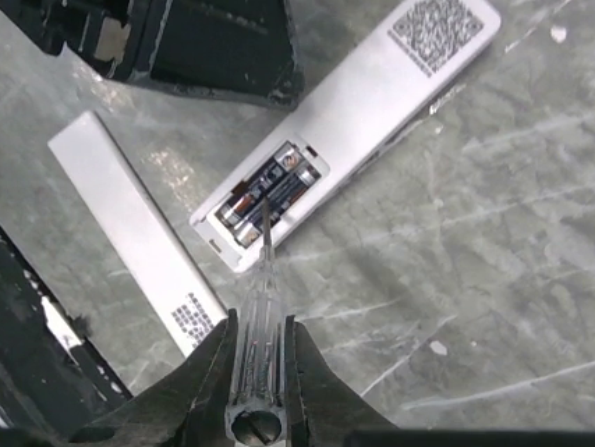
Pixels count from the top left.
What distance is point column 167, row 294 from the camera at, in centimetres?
25.8 centimetres

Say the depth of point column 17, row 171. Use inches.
10.7 inches

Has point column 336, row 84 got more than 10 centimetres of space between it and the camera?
yes

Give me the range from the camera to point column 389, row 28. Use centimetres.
22.6 centimetres

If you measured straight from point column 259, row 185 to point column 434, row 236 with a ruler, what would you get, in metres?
0.080 metres

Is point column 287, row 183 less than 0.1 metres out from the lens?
no

